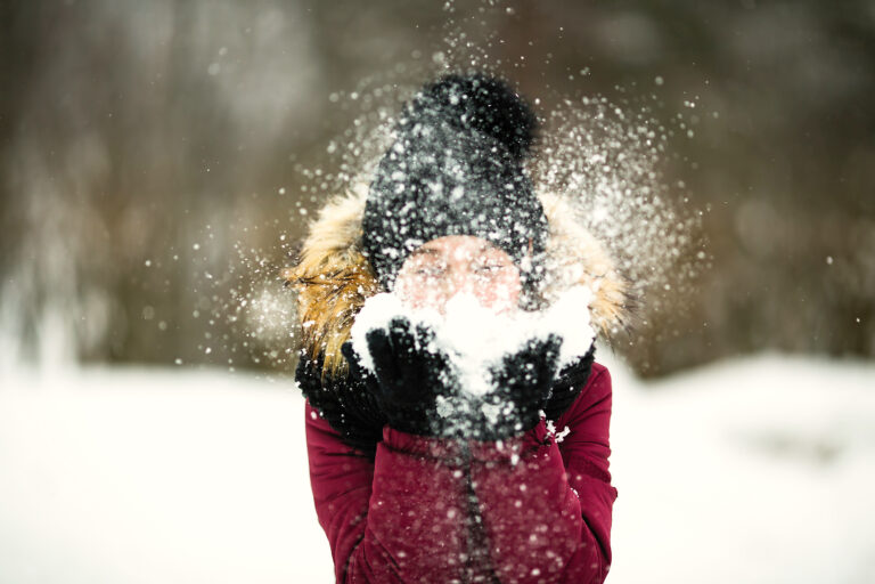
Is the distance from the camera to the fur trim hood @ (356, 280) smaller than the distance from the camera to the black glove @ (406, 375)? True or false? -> False.
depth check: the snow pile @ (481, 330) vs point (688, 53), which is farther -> Point (688, 53).
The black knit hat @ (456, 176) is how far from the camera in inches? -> About 34.3 inches.
